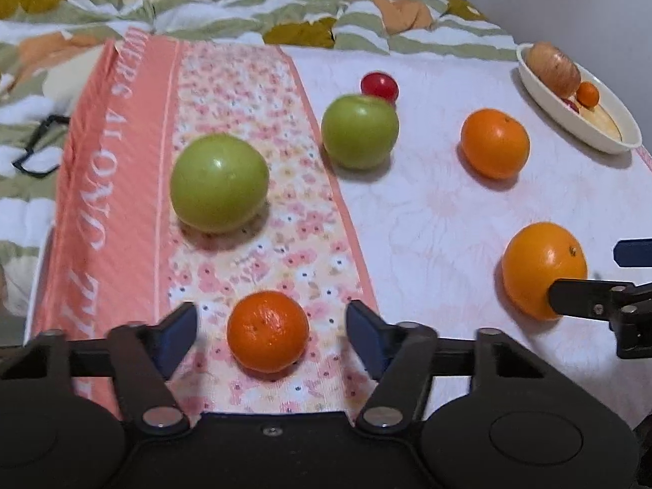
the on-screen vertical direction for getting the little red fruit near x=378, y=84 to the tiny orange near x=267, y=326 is down
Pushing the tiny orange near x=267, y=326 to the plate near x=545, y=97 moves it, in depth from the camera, farther
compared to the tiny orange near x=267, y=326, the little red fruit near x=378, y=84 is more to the right in this shot.
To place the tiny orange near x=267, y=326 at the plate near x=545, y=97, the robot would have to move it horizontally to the right in the image.
